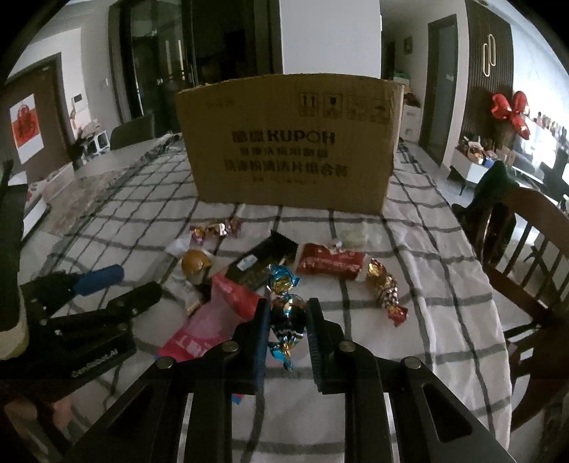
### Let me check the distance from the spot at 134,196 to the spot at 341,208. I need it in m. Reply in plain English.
Roughly 0.353 meters in a straight line.

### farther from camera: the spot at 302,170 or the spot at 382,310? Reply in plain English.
My answer is the spot at 302,170.

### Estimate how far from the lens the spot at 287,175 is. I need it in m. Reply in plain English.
0.225 meters from the camera.

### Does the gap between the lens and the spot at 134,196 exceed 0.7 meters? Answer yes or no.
No

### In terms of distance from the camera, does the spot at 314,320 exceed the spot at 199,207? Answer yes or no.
No

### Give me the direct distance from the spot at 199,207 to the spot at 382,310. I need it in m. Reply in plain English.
0.244 meters or so.

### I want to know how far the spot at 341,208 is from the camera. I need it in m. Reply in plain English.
Its depth is about 0.242 meters.

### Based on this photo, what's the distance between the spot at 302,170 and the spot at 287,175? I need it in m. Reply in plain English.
Straight line: 0.017 meters.

